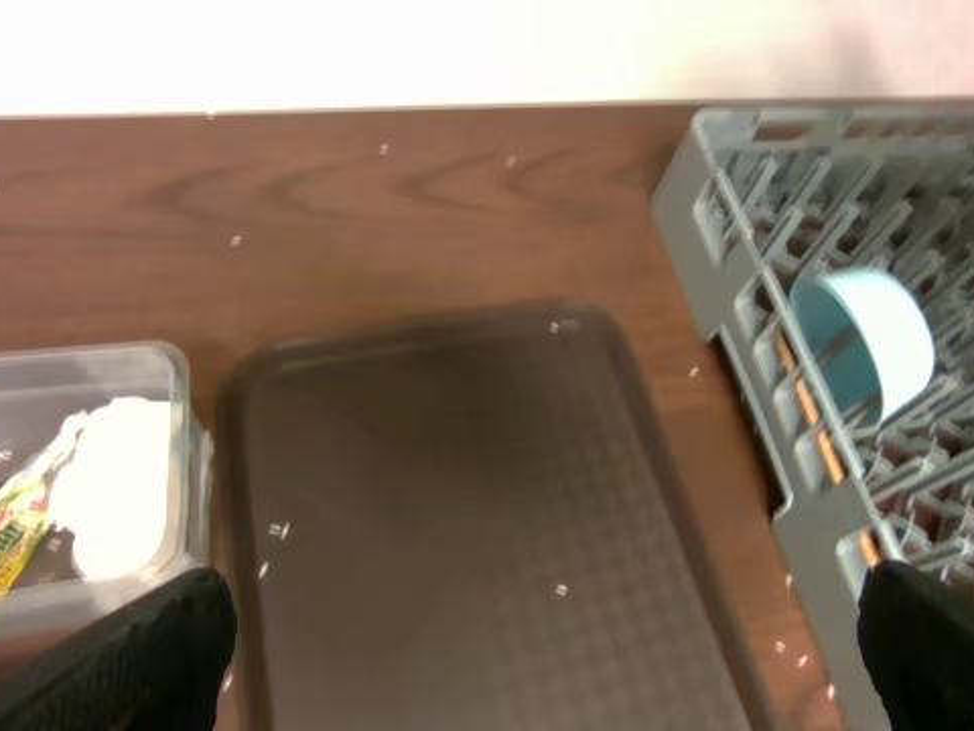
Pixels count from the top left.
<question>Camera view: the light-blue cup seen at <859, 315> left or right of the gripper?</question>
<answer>Right.</answer>
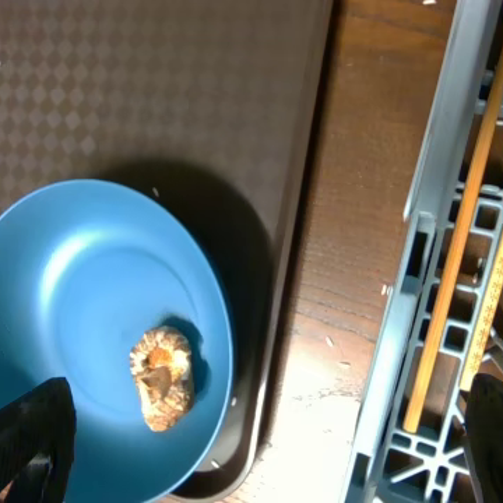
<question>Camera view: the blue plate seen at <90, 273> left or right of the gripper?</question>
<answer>Left.</answer>
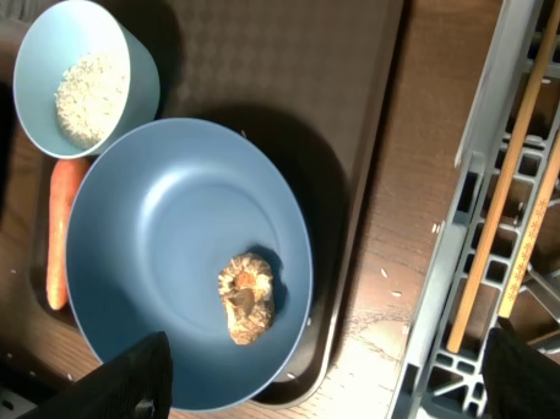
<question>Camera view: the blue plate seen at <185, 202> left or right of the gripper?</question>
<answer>Left.</answer>
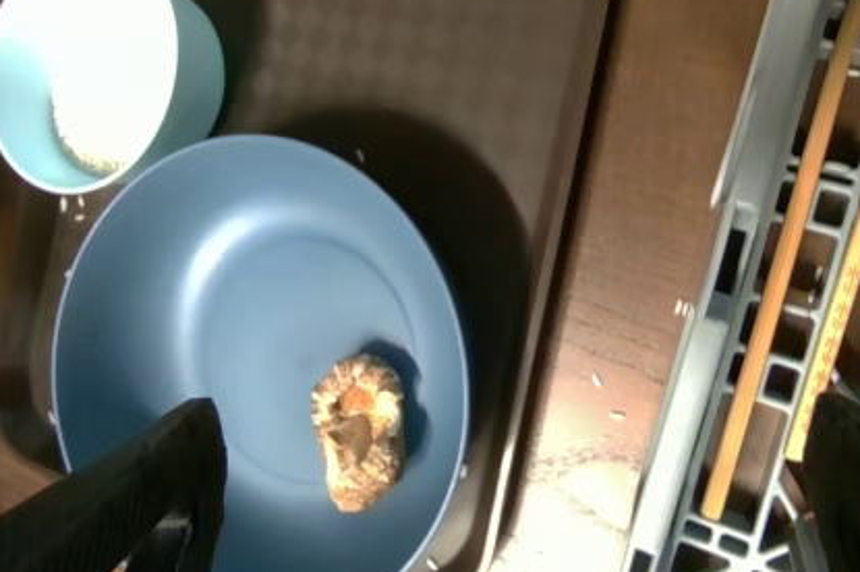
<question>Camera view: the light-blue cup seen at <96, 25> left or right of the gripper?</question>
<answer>Left.</answer>
